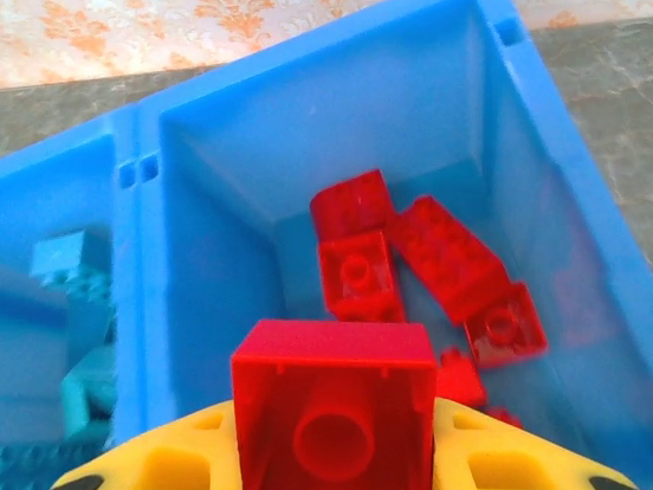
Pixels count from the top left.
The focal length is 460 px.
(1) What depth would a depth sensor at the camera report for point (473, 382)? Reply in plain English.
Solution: Its depth is about 19.1 centimetres.
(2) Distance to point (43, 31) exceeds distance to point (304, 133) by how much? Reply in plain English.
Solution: Depth difference is 16.0 centimetres.
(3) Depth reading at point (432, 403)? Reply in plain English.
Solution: I'd estimate 6.8 centimetres.
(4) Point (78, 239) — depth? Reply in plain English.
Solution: The camera is 24.5 centimetres from point (78, 239).
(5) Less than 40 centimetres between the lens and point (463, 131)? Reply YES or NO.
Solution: YES
